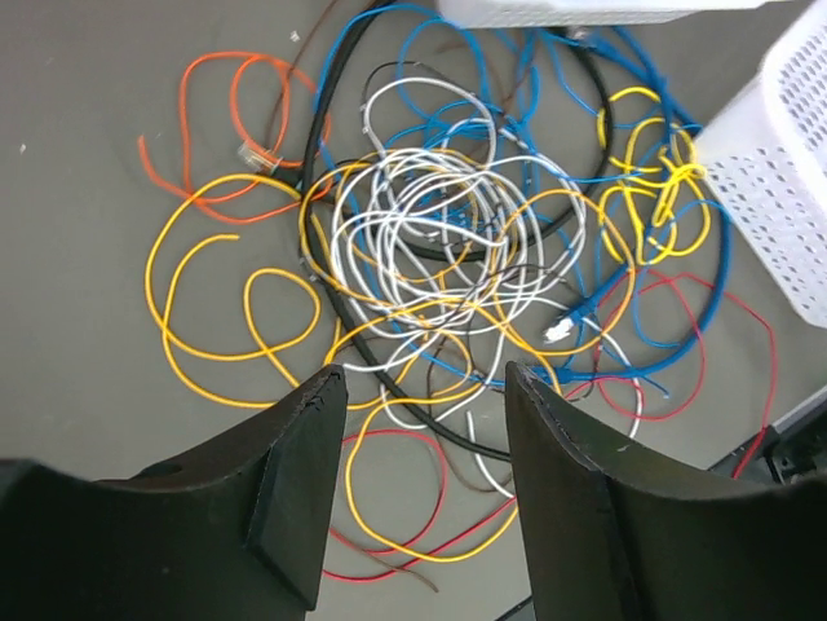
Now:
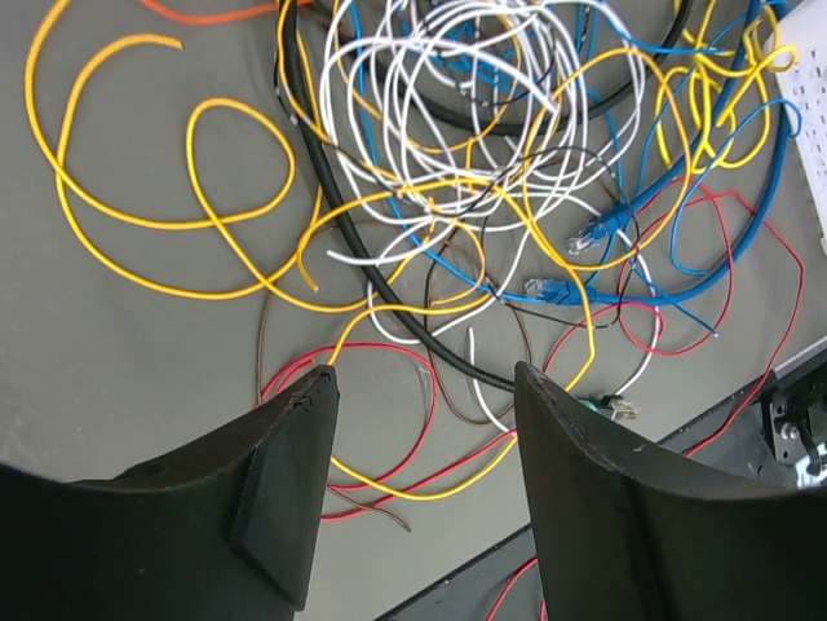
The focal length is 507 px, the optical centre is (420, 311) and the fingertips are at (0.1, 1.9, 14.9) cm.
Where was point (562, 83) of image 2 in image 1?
[510, 218]
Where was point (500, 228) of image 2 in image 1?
[481, 330]
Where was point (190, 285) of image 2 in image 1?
[250, 398]
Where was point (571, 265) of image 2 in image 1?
[546, 353]
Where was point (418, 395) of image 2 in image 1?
[430, 471]
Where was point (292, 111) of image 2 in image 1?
[312, 272]
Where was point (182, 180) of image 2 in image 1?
[242, 325]
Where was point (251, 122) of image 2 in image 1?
[287, 281]
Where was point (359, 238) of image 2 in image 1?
[370, 351]
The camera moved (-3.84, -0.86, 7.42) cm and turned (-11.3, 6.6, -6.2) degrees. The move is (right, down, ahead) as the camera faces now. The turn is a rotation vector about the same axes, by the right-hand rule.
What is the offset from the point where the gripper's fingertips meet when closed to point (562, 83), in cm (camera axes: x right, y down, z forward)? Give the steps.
Same point in image 1: (510, 218)
Lens distortion: small
Corrected for the turn = (510, 218) rotated by (11.3, -6.6, 6.2) degrees = (469, 120)
Parallax in x = 469 - 562 = -93 px
Pixels from centre = 469 - 420 = 49 px
Depth = (focal length * move right - pixels from centre * move ahead) / parallax = (507 * (-3.84) - 49 * 7.42) / (-93) = (-1946.88 - 363.58) / (-93) = -2310.46 / (-93) = 24.8 cm
Right of the camera ~ 7.0 cm
Down from the camera ~ -11.3 cm
From the fingertips = (right, down, depth) - fingertips = (7.0, -11.3, 24.8) - (0.1, 1.9, 14.9) = (6.9, -13.2, 9.9) cm
Between the fingers? no
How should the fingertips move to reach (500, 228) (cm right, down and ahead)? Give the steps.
Same point in image 1: (481, 330)
Lens distortion: small
Corrected for the turn = (481, 330) rotated by (11.3, -6.6, 6.2) degrees = (426, 233)
Parallax in x = 426 - 500 = -74 px
Pixels from centre = 426 - 420 = 6 px
Depth = (focal length * move right - pixels from centre * move ahead) / parallax = (507 * (-3.84) - 6 * 7.42) / (-74) = (-1946.88 - 44.52) / (-74) = -1991.4 / (-74) = 26.9 cm
Right of the camera = (x - centre x) * depth / focal length = (500 - 420) * 26.9 / 507 = 4.2 cm
Down from the camera = (y - centre y) * depth / focal length = (228 - 311) * 26.9 / 507 = -4.4 cm
From the fingertips = (right, down, depth) - fingertips = (4.2, -4.4, 26.9) - (0.1, 1.9, 14.9) = (4.1, -6.3, 12.0) cm
Between the fingers? no
